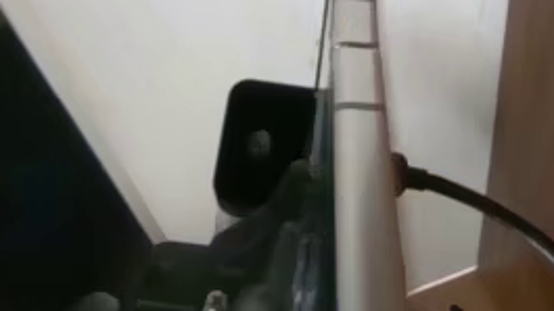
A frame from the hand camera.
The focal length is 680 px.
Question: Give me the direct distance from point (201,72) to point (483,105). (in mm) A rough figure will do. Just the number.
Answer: 307

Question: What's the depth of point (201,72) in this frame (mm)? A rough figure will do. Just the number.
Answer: 561

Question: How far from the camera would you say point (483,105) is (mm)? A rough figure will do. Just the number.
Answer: 693

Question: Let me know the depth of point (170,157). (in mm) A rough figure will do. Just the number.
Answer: 639

